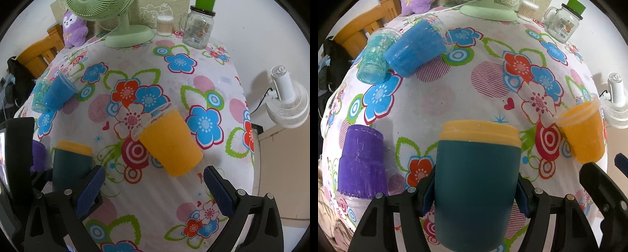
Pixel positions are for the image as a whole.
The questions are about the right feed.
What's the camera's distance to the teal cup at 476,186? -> 6.8 centimetres
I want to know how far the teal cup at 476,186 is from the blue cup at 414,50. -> 15.6 centimetres
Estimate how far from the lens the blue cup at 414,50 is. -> 10.3 centimetres
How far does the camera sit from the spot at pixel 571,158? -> 13.4 centimetres
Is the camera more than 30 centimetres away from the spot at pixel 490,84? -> nope
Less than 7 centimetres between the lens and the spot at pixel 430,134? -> nope
